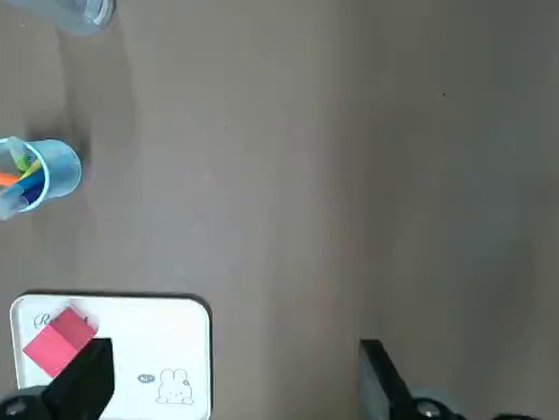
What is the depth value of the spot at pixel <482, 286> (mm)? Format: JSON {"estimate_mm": 620}
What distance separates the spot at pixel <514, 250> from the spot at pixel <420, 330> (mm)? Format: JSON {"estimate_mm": 177}
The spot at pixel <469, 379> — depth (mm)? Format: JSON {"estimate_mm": 648}
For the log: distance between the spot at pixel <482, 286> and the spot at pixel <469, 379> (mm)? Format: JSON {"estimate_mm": 152}
